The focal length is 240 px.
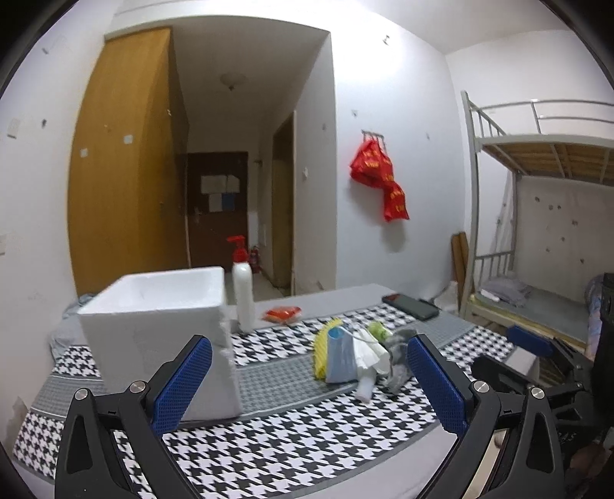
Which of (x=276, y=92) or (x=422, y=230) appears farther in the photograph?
(x=276, y=92)

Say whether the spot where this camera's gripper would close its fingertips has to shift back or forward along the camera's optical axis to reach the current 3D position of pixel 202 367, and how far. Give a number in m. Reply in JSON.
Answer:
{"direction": "back", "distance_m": 0.035}

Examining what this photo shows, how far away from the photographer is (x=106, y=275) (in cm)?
110.1

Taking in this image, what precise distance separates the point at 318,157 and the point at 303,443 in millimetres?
1807

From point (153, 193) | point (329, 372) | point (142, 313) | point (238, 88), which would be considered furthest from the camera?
point (238, 88)

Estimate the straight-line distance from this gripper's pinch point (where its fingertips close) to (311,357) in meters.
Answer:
0.29

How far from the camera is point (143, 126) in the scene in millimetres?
1004

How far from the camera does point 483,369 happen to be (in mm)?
113

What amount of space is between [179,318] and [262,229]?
3.43m

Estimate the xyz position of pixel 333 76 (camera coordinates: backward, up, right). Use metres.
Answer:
(-1.296, 1.380, 0.179)

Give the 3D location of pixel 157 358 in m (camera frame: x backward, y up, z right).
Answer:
(-0.199, -0.097, -0.160)

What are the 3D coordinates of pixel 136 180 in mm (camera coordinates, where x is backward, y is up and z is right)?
(-1073, 524, -1043)

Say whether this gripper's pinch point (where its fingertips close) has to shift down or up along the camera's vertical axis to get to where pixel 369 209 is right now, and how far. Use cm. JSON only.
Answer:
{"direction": "up", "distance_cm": 44.5}

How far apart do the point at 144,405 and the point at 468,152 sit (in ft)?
9.28

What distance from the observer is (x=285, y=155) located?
2568mm

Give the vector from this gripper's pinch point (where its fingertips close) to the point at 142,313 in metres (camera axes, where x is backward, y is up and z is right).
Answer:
(-0.056, -0.010, -0.163)

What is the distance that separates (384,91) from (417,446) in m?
2.11

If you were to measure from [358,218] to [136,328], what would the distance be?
5.067 feet

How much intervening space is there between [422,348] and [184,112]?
362.9 centimetres

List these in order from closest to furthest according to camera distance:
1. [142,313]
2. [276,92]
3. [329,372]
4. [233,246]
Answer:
[142,313], [329,372], [276,92], [233,246]

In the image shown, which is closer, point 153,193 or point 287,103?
point 153,193

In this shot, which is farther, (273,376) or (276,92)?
(276,92)

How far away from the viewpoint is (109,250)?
1.08 m

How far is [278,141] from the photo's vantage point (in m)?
2.66

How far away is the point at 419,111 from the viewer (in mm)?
1619

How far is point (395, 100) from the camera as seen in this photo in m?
1.50

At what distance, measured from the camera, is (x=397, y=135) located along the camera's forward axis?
5.174ft
